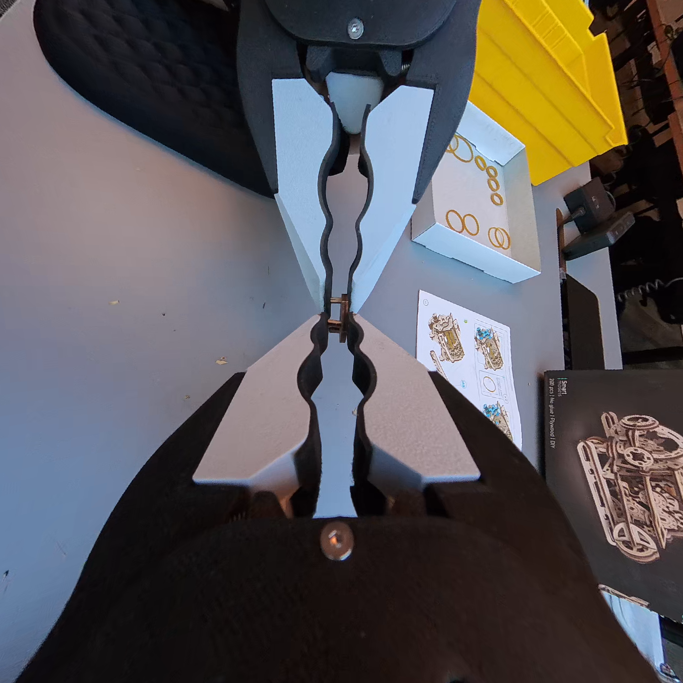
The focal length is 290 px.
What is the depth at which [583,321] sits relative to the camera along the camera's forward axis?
43.5cm

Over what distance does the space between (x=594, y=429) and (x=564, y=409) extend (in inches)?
1.20

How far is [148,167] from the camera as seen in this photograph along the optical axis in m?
0.18

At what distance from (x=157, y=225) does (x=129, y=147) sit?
0.174 ft

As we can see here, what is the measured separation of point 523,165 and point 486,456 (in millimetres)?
451

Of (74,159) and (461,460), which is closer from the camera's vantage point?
(461,460)

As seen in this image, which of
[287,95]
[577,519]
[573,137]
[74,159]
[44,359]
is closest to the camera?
[287,95]

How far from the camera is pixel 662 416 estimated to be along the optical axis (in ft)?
0.85

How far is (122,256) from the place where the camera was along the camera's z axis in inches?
6.61

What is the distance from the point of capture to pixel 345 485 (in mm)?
206

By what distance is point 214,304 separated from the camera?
0.19 m

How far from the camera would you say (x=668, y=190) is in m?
1.51

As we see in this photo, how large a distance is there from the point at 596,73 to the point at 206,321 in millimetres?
620

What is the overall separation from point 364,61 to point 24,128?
0.617 ft

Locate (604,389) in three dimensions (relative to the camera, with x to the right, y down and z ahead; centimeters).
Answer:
(27.1, 5.0, 29.5)

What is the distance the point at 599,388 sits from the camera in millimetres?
298

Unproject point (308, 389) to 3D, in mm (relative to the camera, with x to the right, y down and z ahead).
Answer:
(-12, 17, 101)

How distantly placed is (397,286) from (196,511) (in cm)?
24.2

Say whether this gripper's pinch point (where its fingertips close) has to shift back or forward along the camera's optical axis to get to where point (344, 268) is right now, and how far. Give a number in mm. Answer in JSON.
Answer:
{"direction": "forward", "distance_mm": 90}

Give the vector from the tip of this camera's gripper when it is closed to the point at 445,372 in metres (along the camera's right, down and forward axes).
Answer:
(0.101, 0.043, 0.120)

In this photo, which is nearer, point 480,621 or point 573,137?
point 480,621

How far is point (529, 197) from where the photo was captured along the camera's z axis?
1.184ft

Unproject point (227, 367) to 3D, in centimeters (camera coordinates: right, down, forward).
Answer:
(-7.3, 1.7, 18.4)

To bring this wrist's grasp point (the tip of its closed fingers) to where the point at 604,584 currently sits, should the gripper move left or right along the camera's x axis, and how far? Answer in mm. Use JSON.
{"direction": "right", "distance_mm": 228}

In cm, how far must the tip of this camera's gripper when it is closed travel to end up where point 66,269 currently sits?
14.9

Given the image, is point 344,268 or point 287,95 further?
point 344,268

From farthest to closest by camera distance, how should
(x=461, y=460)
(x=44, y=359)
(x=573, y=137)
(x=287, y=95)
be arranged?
(x=573, y=137) > (x=44, y=359) > (x=287, y=95) > (x=461, y=460)
